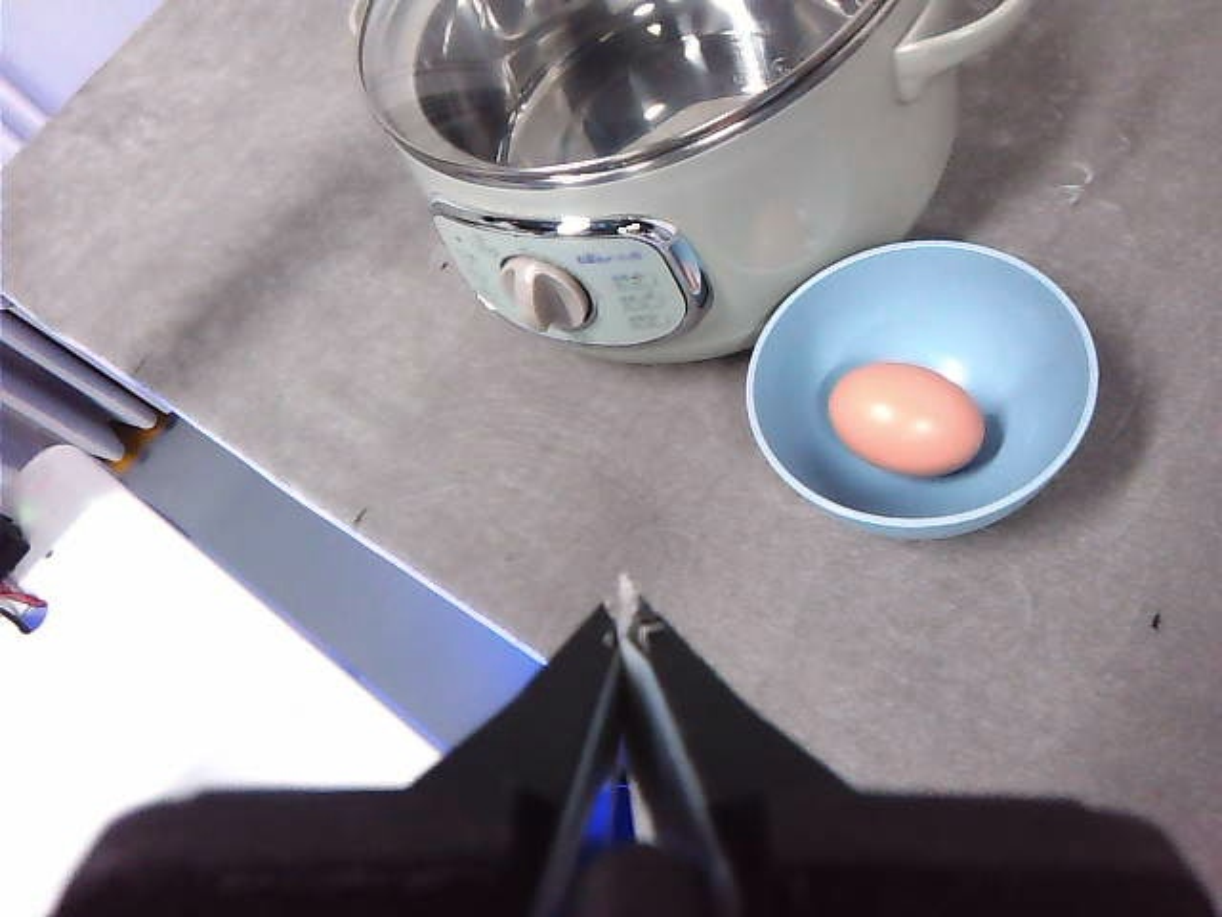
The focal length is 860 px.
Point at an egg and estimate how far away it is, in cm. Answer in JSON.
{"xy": [902, 415], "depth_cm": 32.8}
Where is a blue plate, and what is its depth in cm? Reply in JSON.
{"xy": [961, 310], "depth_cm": 34.6}
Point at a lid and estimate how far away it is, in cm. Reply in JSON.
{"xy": [499, 90], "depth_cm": 43.0}
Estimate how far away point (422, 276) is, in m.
0.50
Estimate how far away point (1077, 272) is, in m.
0.37
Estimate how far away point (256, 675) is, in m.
0.41
